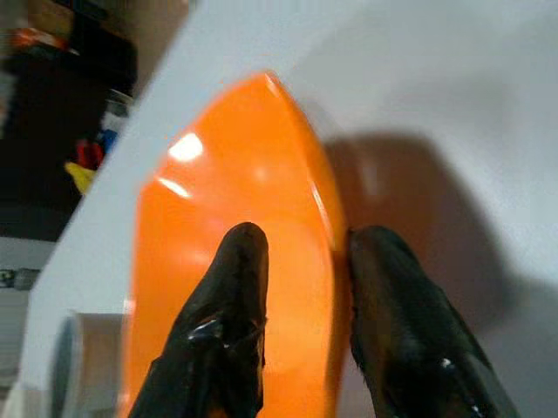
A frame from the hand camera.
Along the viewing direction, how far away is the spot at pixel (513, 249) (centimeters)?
11.4 centimeters

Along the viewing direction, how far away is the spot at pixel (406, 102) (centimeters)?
15.6 centimeters

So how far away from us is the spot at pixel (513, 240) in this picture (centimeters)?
11.5 centimeters

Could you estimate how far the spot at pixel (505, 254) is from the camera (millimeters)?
116 millimeters

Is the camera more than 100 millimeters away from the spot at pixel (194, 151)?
yes

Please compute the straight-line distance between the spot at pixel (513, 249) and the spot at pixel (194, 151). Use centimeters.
16.5 centimeters

